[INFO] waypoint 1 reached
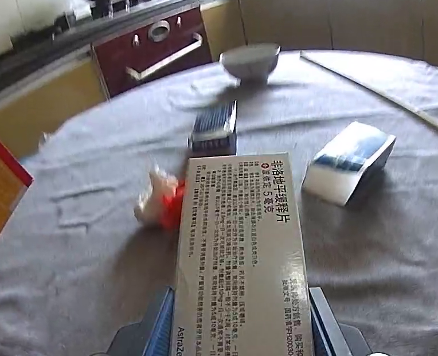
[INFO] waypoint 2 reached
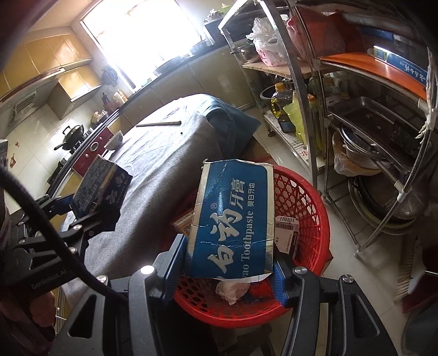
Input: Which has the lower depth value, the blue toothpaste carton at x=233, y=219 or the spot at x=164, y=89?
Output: The blue toothpaste carton at x=233, y=219
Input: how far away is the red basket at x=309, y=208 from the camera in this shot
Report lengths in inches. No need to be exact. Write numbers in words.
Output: Eight inches
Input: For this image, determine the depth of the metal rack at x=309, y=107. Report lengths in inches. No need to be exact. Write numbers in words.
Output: Sixteen inches
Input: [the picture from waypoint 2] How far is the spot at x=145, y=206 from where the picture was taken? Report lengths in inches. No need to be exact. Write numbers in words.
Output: Nine inches
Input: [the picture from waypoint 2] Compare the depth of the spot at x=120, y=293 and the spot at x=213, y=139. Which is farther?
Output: The spot at x=213, y=139
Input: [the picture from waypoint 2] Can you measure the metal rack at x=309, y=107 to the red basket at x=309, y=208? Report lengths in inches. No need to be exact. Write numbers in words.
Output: Fifteen inches
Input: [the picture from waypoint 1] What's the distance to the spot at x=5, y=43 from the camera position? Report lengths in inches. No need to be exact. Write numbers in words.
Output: Forty-four inches
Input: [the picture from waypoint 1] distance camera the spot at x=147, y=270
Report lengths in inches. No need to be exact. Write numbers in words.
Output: Twelve inches
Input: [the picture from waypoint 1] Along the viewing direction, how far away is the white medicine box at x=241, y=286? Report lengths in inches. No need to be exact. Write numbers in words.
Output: Four inches
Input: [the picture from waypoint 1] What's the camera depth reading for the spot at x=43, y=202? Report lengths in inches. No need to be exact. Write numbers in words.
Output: Eighteen inches
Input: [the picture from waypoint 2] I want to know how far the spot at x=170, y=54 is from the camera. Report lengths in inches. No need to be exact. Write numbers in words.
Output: Sixty inches
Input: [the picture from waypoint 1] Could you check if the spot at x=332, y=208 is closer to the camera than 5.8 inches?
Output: No
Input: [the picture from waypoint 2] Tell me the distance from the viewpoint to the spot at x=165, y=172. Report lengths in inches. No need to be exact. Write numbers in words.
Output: Ten inches
